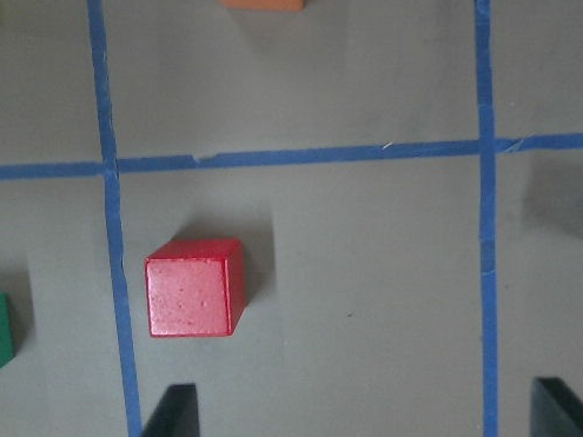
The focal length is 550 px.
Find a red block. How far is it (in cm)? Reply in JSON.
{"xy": [193, 277], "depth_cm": 31.6}
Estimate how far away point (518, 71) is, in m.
0.345
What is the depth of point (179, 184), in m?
0.359
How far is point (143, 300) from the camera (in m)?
0.370
